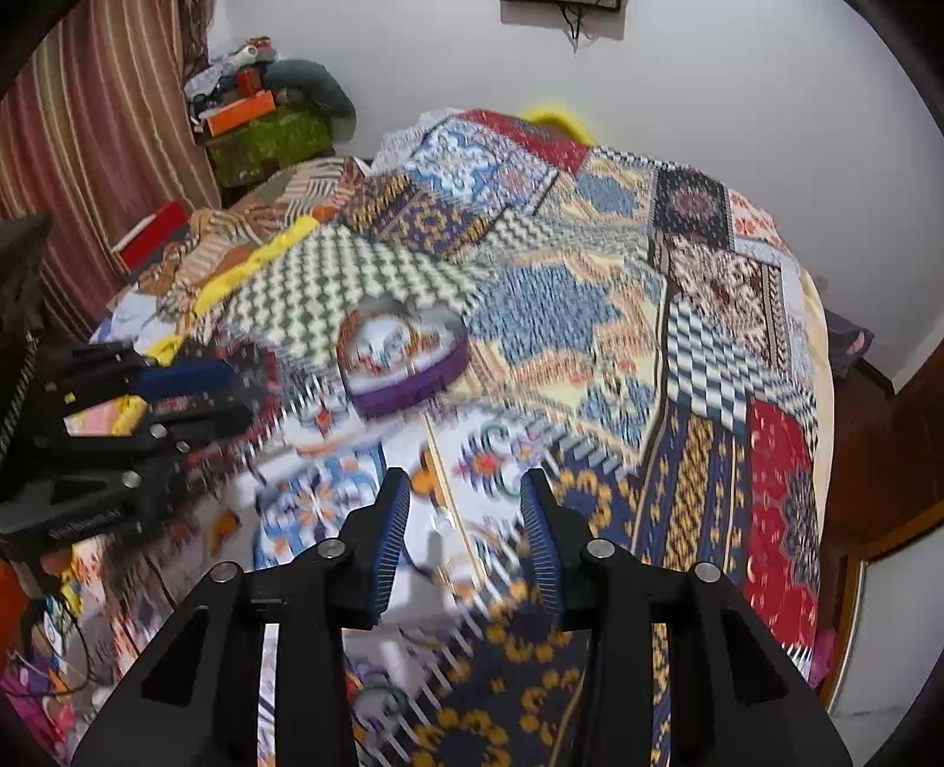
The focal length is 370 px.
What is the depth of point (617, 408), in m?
0.224
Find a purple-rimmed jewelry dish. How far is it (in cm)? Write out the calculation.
Pixel: (398, 353)
Edges: (339, 368), (465, 329)
Size in the image = √((465 - 339)² + (368 - 329)²) = 132 px
Physical size ≈ 9.5 cm
Distance from the camera = focal length · physical size / size in the image = 370 · 9.5 / 132 = 26.6 cm
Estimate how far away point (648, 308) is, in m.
0.301
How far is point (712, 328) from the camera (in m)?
0.315
